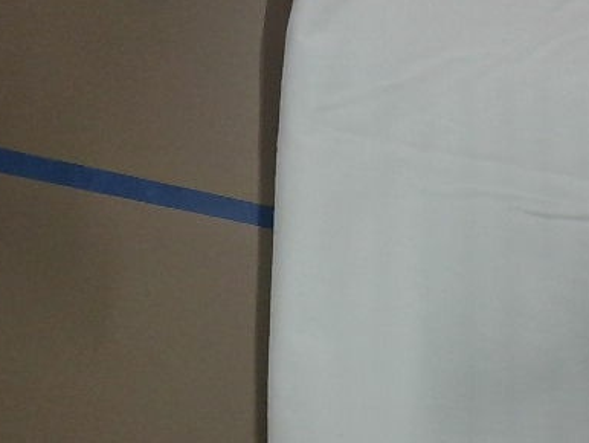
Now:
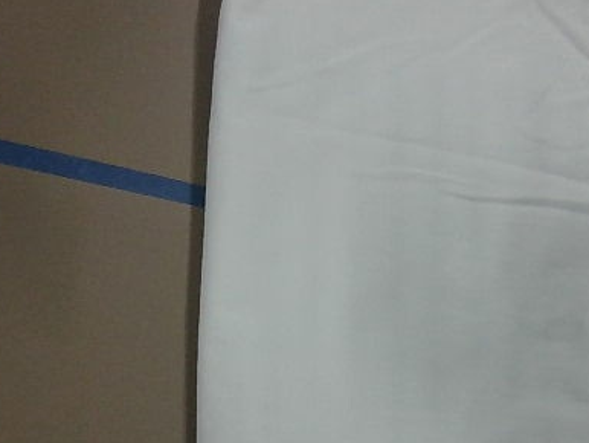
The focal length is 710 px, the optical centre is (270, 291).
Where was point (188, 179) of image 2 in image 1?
[253, 199]
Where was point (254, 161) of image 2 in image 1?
[322, 180]
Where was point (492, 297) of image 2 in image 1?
[566, 317]
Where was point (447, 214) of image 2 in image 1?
[519, 232]
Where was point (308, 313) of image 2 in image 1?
[380, 337]
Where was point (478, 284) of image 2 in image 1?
[552, 305]
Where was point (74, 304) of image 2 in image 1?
[144, 330]
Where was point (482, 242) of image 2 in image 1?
[556, 260]
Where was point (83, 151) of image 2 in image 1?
[151, 174]
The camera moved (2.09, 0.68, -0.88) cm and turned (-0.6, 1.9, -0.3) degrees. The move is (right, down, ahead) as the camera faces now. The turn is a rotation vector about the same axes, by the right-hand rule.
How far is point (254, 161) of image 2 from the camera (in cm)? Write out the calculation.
Match in image 1: (322, 180)
Lens distortion: small
Without the rotation = (322, 180) rotated by (0.6, -1.9, 0.3) degrees = (299, 173)
Disparity in x = 299 − 254 = 45 px
Pixels from centre = 299 − 270 = 29 px
Depth = (focal length × move right − pixels from centre × move ahead) ÷ disparity = (710 × 2.09 − 29 × (-0.88)) ÷ 45 = (1483.9 − (-25.52)) ÷ 45 = 1509.42 ÷ 45 = 33.5 cm
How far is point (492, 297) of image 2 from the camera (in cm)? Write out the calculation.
Match in image 1: (566, 317)
Lens distortion: small
Without the rotation = (566, 317) rotated by (0.6, -1.9, 0.3) degrees = (539, 311)
Disparity in x = 539 − 492 = 47 px
Pixels from centre = 539 − 270 = 269 px
Depth = (focal length × move right − pixels from centre × move ahead) ÷ disparity = (710 × 2.09 − 269 × (-0.88)) ÷ 47 = (1483.9 − (-236.72)) ÷ 47 = 1720.62 ÷ 47 = 36.6 cm
